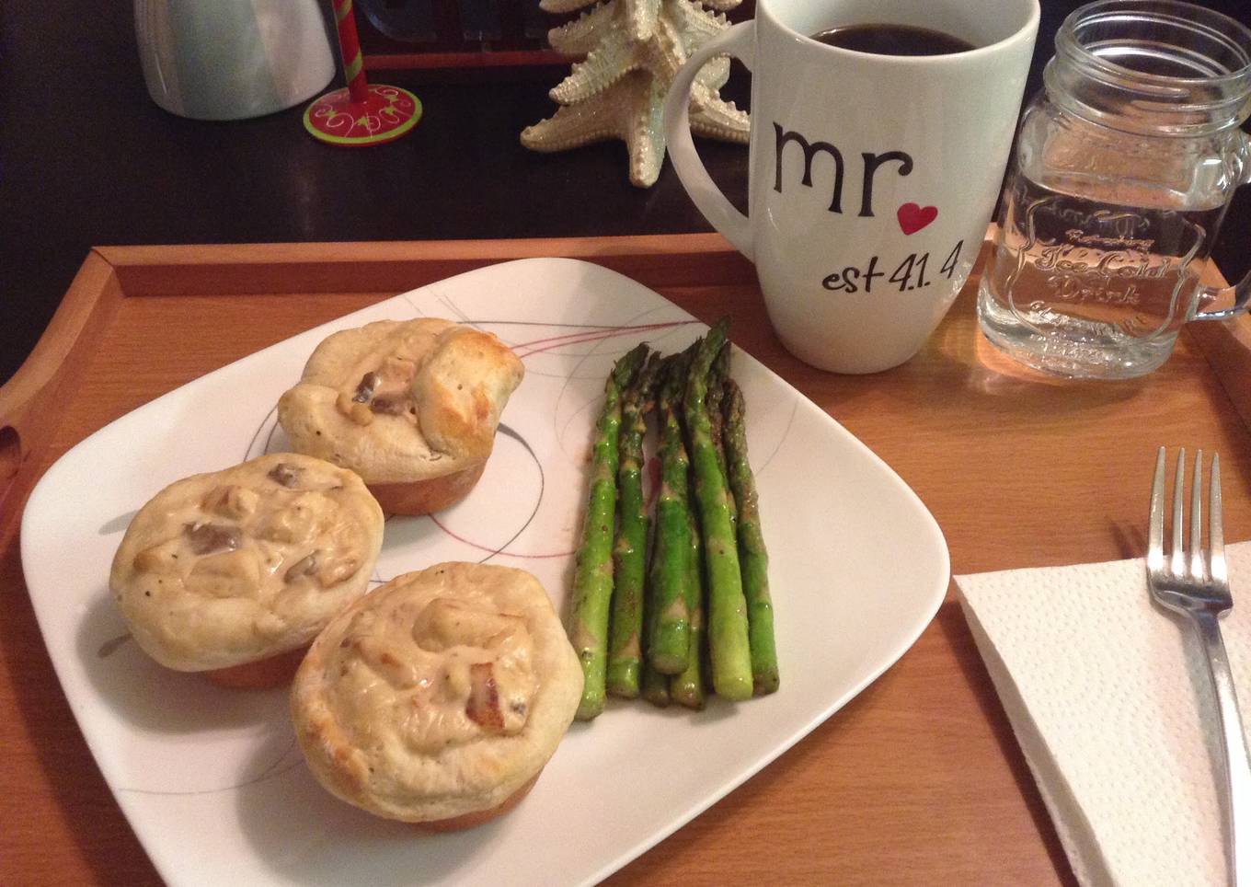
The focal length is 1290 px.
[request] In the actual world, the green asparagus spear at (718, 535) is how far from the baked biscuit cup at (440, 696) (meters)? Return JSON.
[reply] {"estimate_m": 0.105}
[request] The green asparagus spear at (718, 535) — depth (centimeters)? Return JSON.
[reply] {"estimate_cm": 39.6}
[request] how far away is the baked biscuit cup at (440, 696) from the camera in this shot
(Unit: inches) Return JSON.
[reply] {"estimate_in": 13.2}
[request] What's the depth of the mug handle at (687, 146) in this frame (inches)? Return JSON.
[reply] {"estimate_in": 18.0}
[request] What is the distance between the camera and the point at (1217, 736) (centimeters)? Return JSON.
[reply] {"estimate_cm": 35.4}
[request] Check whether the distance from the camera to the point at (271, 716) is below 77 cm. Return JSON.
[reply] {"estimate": true}
